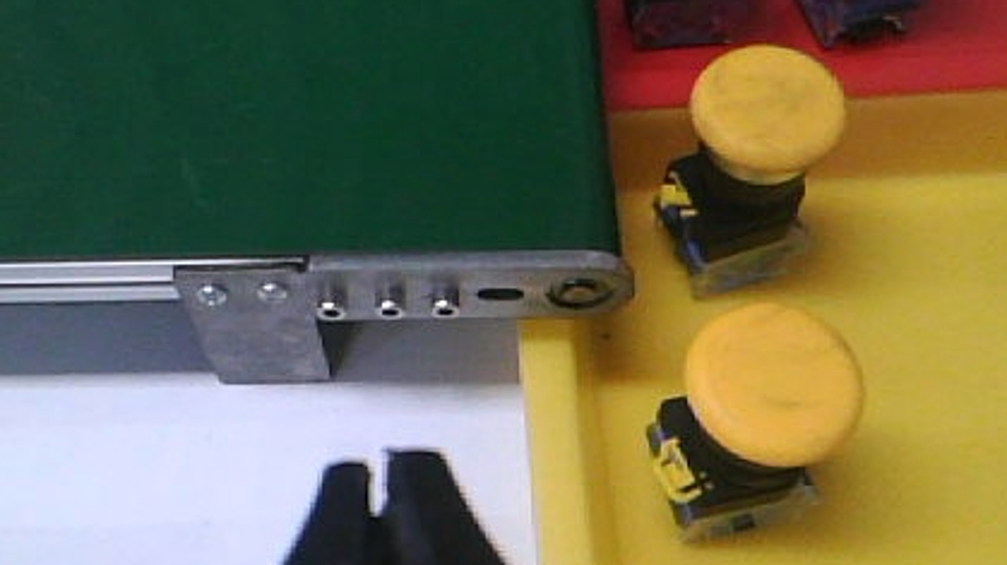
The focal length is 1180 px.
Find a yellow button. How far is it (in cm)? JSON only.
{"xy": [775, 381], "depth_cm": 26.2}
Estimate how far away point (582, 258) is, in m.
0.29
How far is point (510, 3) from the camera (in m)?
0.33
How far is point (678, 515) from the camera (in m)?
0.30
